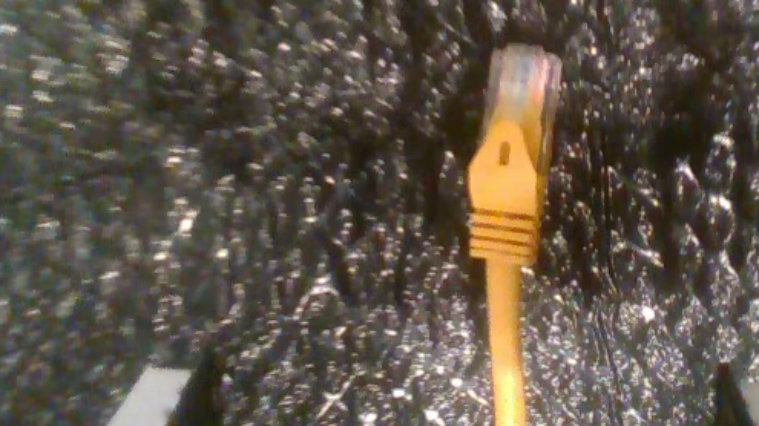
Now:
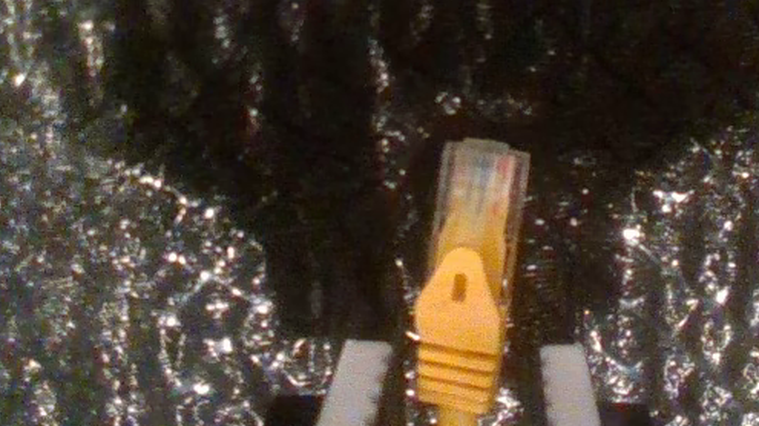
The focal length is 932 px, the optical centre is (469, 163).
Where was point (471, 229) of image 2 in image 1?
[515, 107]
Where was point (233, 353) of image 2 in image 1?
[325, 231]
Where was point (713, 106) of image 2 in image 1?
[707, 16]
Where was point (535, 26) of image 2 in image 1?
out of view
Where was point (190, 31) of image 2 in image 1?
out of view
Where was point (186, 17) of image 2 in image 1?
out of view
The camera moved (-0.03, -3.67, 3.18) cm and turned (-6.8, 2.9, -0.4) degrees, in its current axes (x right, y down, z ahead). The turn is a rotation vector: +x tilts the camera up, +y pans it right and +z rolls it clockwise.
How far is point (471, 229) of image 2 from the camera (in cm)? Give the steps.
In image 1: (515, 107)
Lens distortion: small
Without the rotation = (515, 107) rotated by (6.8, -2.9, 0.4) degrees = (469, -5)
Parallax in y = -5 - 229 = -234 px
Pixels from centre = -5 - 163 = -168 px
Depth = (focal length * move down - pixels from centre * move ahead) / parallax = (932 * (-3.67) - (-168) * 3.18) / (-234) = (-3420.44 - (-534.24)) / (-234) = -2886.2 / (-234) = 12.3 cm
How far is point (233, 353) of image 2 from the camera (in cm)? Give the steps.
In image 1: (325, 231)
Lens distortion: small
Without the rotation = (325, 231) rotated by (6.8, -2.9, 0.4) degrees = (276, 119)
Parallax in y = 119 - 353 = -234 px
Pixels from centre = 119 - 163 = -44 px
Depth = (focal length * move down - pixels from centre * move ahead) / parallax = (932 * (-3.67) - (-44) * 3.18) / (-234) = (-3420.44 - (-139.92)) / (-234) = -3280.52 / (-234) = 14.0 cm
